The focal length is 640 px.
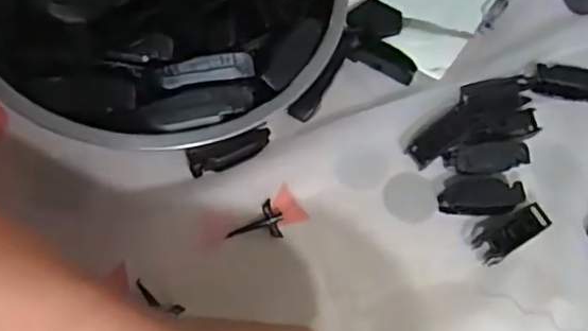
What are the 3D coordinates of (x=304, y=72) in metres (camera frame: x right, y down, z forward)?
(0.005, -0.048, 0.330)

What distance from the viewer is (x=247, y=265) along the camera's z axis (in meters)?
0.348

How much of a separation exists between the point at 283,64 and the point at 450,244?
0.141 m

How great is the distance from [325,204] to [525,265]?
0.118 m

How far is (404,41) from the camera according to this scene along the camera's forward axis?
404mm

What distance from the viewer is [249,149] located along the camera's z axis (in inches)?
14.23

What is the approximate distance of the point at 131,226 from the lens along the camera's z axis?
1.148ft

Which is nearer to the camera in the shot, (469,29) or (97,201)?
(97,201)

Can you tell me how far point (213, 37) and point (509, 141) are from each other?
0.607ft

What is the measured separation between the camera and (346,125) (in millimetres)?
380

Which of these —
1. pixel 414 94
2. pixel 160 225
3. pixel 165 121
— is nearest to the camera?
pixel 165 121

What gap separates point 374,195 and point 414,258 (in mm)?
43

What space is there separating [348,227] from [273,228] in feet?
0.142

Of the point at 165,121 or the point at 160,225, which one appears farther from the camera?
the point at 160,225

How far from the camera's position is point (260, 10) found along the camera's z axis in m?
0.341

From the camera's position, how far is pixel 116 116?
310 millimetres

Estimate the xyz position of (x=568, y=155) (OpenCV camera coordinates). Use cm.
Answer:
(17.1, -0.6, 39.1)

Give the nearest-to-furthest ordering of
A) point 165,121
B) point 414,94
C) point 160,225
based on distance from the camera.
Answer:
point 165,121, point 160,225, point 414,94

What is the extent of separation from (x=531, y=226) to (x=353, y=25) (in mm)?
162

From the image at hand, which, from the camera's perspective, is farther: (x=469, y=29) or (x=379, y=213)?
(x=469, y=29)

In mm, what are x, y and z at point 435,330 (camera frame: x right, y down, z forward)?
(77, 90, 343)

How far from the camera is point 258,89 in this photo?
32.4 cm

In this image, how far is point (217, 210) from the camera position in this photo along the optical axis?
35.3cm
